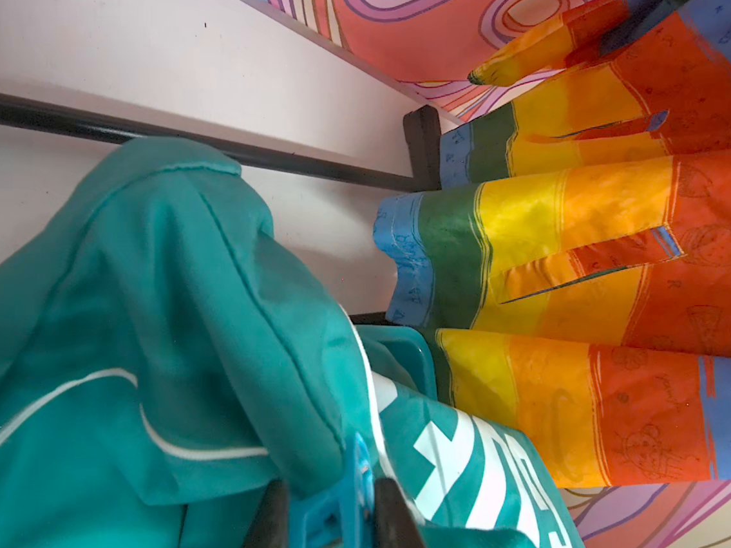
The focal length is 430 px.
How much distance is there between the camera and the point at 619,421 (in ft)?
0.957

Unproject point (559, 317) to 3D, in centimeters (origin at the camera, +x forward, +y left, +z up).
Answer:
(34.3, -14.4, -3.0)

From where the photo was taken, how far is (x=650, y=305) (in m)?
0.305

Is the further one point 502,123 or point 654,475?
point 502,123

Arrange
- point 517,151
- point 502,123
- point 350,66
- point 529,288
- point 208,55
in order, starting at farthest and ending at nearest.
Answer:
point 350,66 → point 502,123 → point 517,151 → point 208,55 → point 529,288

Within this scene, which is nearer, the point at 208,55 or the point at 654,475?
the point at 654,475

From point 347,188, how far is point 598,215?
282mm

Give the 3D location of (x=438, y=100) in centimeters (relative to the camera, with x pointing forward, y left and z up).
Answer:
(72.0, -11.7, 26.8)

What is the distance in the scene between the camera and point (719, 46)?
36.0 centimetres

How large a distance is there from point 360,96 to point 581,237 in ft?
1.169

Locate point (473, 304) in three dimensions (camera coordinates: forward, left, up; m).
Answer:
(0.397, -0.093, -0.025)

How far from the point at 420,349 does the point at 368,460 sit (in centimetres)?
28.4

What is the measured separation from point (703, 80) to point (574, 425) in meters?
0.276

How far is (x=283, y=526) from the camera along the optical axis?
8.0 cm

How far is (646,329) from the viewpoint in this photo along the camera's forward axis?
301 mm

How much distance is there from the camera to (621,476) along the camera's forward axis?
296mm

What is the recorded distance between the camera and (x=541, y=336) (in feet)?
1.136

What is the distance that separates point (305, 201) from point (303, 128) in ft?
0.279

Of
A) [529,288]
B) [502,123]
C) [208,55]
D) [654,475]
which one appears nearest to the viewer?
[654,475]

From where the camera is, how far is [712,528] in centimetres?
62.2

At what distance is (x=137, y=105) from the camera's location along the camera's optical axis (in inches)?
13.78

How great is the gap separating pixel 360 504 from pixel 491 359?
0.277 m

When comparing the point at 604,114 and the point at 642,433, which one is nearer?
the point at 642,433
